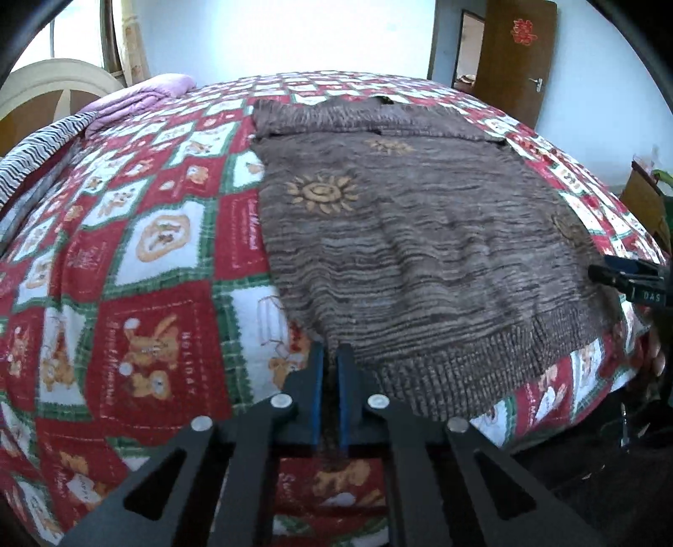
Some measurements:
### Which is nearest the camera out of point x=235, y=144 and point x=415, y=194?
point x=415, y=194

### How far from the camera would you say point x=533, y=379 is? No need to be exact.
123 mm

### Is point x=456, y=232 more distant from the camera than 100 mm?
yep

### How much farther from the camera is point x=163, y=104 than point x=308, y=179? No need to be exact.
440 mm

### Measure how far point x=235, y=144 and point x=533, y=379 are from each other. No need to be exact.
373 mm

